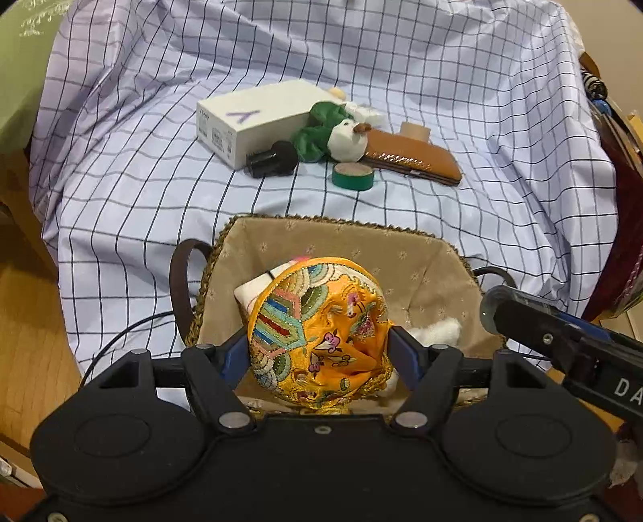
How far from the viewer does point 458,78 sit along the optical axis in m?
0.469

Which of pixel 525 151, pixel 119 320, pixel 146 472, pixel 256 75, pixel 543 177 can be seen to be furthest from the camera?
pixel 256 75

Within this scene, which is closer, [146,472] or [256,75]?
[146,472]

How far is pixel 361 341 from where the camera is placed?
13.1 centimetres

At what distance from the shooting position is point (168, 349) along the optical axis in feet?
0.814

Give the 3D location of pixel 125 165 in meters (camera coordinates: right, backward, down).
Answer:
(-0.240, -0.288, -0.118)

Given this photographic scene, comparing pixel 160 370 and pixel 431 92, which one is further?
pixel 431 92

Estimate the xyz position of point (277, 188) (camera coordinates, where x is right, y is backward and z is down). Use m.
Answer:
(-0.050, -0.306, -0.078)

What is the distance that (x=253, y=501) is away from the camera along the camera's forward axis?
37mm

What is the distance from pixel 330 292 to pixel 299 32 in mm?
542

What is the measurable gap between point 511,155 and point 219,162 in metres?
0.473

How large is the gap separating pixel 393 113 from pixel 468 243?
0.302 metres

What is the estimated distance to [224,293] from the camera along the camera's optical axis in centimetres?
22.7

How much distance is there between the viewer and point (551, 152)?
350 mm

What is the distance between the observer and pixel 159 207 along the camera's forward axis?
0.896ft

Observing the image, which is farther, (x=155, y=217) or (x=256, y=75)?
(x=256, y=75)

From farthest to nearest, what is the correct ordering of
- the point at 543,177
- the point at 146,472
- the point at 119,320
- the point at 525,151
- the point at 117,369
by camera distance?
the point at 525,151 > the point at 543,177 > the point at 119,320 > the point at 117,369 > the point at 146,472

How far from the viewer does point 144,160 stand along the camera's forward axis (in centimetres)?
30.2

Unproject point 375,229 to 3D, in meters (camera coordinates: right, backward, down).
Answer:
(0.050, -0.294, -0.034)

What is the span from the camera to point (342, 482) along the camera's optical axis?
0.141 ft

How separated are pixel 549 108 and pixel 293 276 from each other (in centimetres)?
53.5

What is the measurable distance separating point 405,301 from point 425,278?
3.7 centimetres

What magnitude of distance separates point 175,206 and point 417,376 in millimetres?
273
